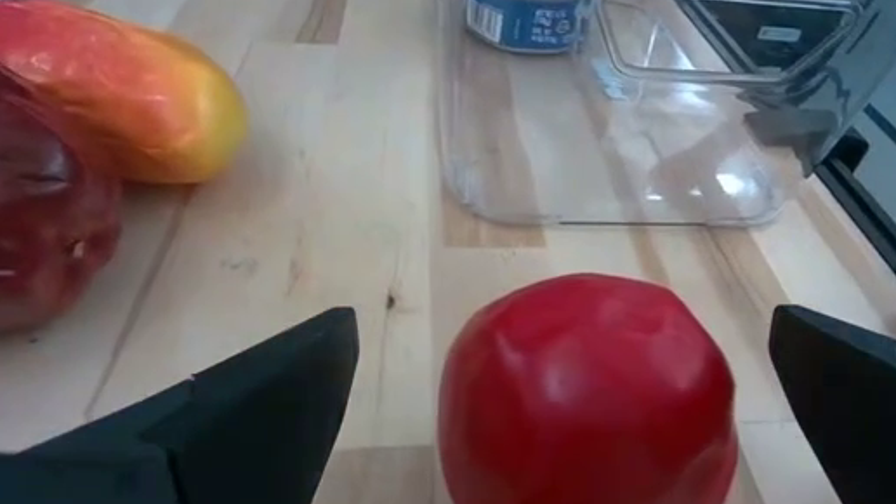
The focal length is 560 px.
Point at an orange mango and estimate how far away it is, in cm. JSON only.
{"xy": [148, 96], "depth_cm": 17.8}
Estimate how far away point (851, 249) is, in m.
0.23
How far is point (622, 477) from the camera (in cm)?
9.8
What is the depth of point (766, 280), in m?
0.21
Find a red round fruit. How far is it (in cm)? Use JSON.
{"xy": [589, 438], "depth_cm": 9.9}
